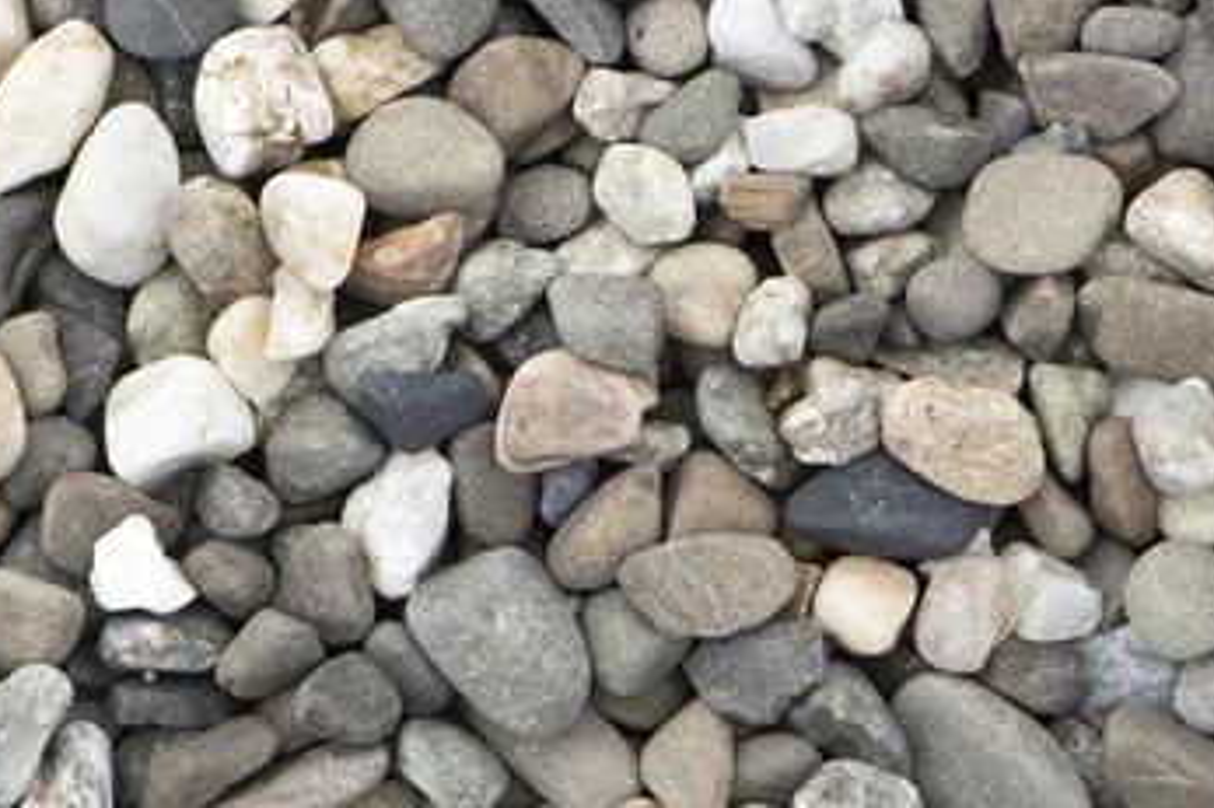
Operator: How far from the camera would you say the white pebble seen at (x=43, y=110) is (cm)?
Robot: The camera is 60 cm from the white pebble seen at (x=43, y=110).
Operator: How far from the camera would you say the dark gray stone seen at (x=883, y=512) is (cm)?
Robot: The camera is 59 cm from the dark gray stone seen at (x=883, y=512).
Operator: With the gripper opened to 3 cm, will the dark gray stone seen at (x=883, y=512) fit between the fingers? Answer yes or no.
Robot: yes
